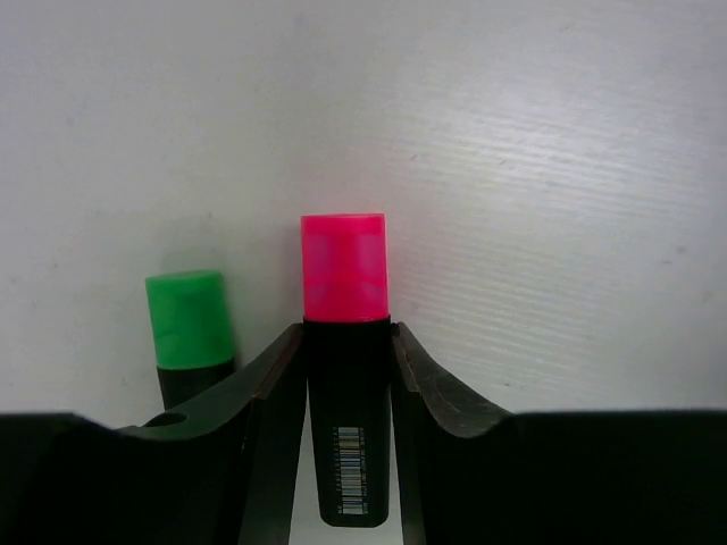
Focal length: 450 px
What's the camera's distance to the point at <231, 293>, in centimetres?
16.8cm
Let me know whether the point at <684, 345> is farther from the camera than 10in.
no
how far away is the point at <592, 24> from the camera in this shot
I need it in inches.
6.0in
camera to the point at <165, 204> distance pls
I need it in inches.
6.5in
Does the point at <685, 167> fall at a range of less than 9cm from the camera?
no
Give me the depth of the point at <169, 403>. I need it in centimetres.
15.6cm
